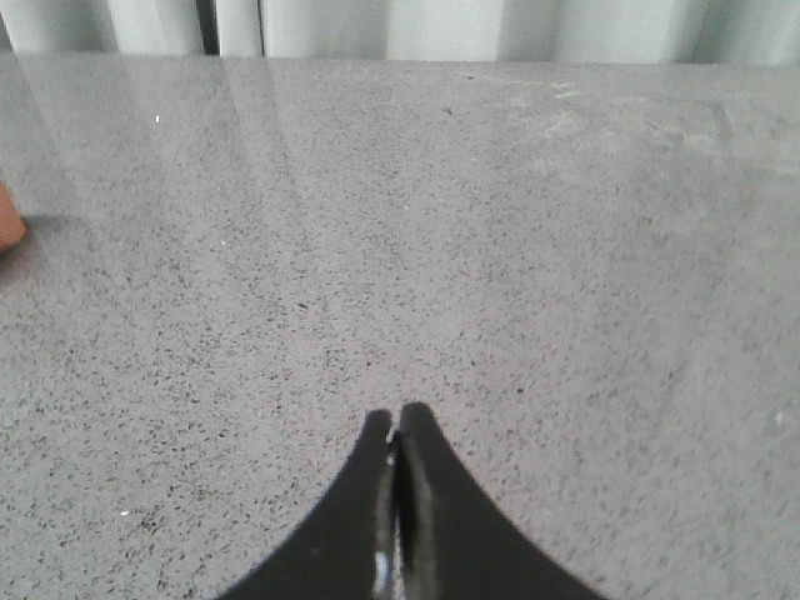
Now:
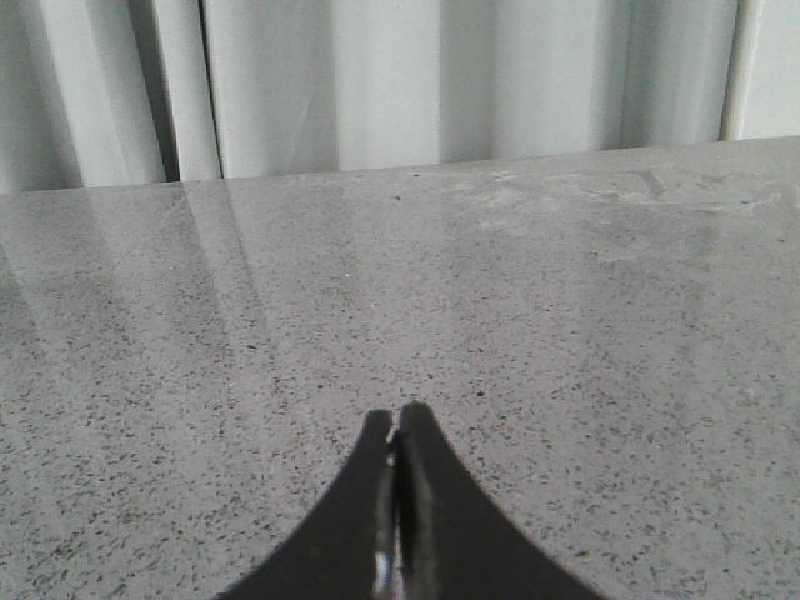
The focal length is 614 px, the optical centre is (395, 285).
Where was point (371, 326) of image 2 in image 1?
[417, 293]
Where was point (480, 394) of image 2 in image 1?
[520, 391]
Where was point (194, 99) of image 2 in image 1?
out of view
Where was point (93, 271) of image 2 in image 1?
[140, 184]
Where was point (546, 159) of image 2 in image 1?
[611, 69]
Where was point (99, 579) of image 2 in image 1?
[181, 557]
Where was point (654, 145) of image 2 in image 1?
[732, 63]
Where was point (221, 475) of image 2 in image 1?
[281, 457]
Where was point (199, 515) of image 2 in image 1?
[263, 499]
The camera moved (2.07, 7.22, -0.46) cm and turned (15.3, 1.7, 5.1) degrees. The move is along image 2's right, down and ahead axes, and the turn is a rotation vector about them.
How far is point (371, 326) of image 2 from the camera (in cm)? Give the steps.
Same point in image 1: (417, 293)
Lens distortion: small
Without the rotation = (417, 293) rotated by (-15.3, -1.7, -5.1) degrees = (407, 460)
Parallax in y = 460 - 326 = 134 px
Pixels from centre = 460 - 285 = 175 px
Depth = (focal length * move down - pixels from centre * move ahead) / parallax = (614 * 7.22 - 175 * (-0.46)) / 134 = (4433.08 - (-80.5)) / 134 = 4513.58 / 134 = 33.7 cm
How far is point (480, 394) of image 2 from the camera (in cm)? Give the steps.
Same point in image 1: (520, 391)
Lens distortion: small
Without the rotation = (520, 391) rotated by (-15.3, -1.7, -5.1) degrees = (528, 559)
Parallax in y = 559 - 394 = 165 px
Pixels from centre = 559 - 285 = 274 px
Depth = (focal length * move down - pixels from centre * move ahead) / parallax = (614 * 7.22 - 274 * (-0.46)) / 165 = (4433.08 - (-126.04)) / 165 = 4559.12 / 165 = 27.6 cm
